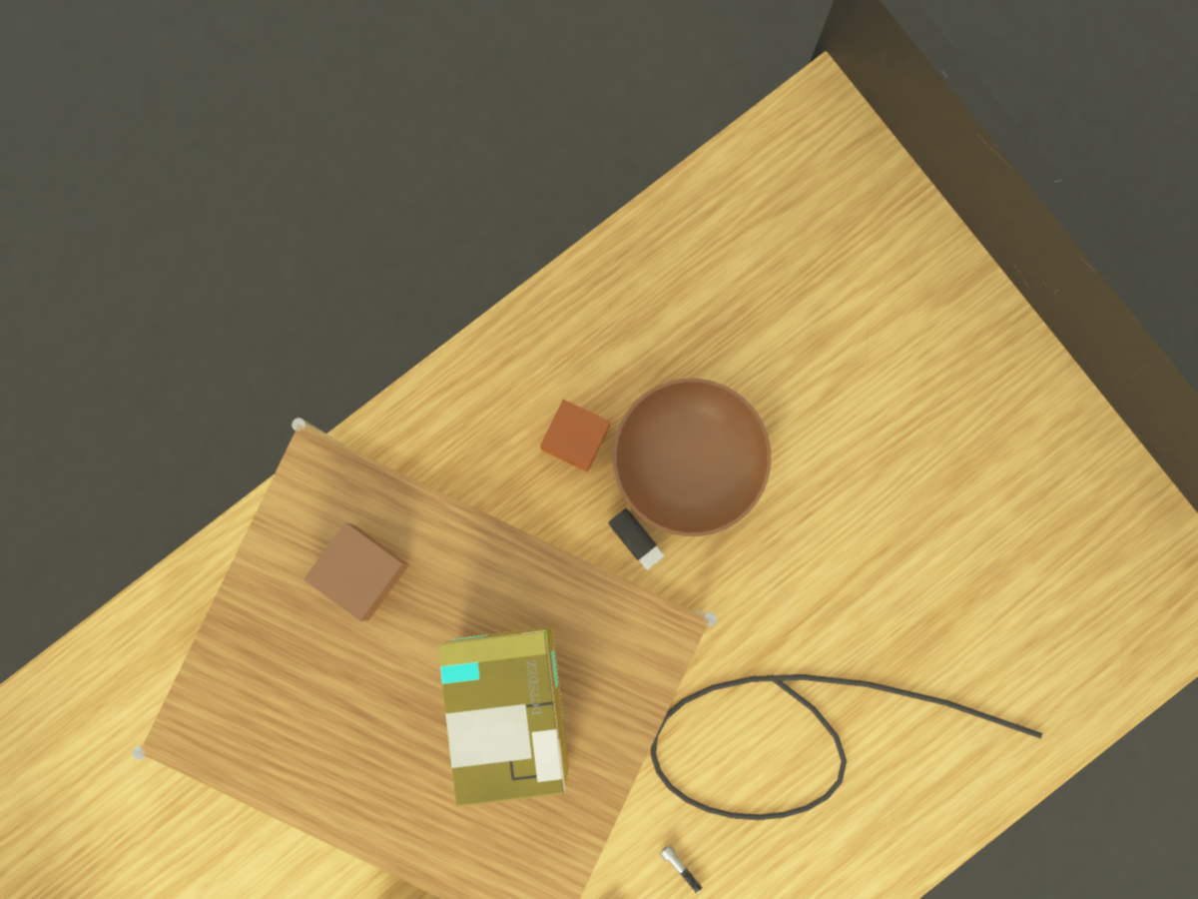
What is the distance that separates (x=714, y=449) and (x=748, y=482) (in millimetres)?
38

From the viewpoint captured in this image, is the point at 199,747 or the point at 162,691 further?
the point at 162,691

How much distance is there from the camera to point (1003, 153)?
1274 millimetres

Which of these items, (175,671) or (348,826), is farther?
(175,671)

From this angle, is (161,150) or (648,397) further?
(161,150)

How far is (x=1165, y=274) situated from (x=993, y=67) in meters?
0.311

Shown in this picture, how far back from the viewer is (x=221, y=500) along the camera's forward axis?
6.883ft

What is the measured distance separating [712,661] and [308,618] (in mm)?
346

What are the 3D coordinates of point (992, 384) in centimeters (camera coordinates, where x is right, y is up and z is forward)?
(31.0, 5.2, 144.5)

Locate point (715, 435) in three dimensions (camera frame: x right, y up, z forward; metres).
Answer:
(0.091, 0.011, 1.438)

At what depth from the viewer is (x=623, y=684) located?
1234mm

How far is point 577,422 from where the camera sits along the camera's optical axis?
1.403 metres

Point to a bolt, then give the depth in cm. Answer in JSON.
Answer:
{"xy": [680, 867], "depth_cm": 140.6}

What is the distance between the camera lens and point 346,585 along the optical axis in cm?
119.3

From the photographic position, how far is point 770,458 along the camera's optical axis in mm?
1411

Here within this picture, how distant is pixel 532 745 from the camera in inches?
42.02

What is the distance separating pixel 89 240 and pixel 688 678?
1046 mm

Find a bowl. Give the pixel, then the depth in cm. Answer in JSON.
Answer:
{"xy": [692, 456], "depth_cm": 143.7}

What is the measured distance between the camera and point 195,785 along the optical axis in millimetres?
1421
